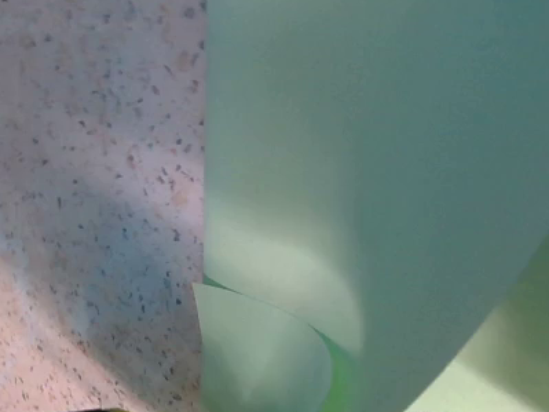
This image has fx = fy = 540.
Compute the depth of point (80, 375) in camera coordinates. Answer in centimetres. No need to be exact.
21 cm.

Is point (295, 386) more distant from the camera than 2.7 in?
Yes.

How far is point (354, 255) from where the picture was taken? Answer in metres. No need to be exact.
Around 0.11 m.

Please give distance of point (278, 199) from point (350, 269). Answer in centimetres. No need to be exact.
Roughly 2 cm.

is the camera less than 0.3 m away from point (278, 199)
Yes.

